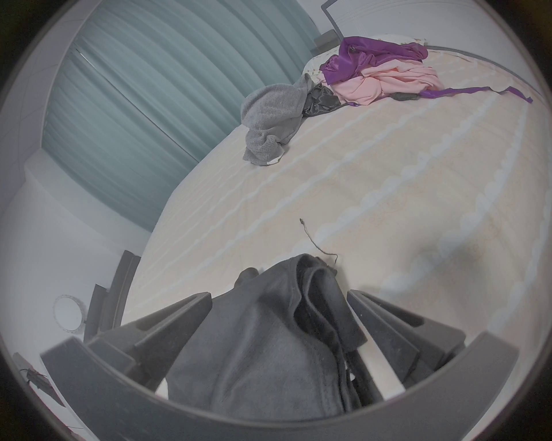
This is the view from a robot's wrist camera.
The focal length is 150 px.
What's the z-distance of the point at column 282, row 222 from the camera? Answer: ~0.189 m.
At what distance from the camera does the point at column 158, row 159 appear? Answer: ~1.302 m.
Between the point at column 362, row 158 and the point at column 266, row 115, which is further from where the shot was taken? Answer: The point at column 266, row 115.
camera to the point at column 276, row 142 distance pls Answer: ~0.266 m.
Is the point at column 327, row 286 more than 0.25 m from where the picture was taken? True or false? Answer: False.
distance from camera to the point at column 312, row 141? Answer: ~0.252 m.
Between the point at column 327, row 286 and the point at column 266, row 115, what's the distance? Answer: ~0.326 m.
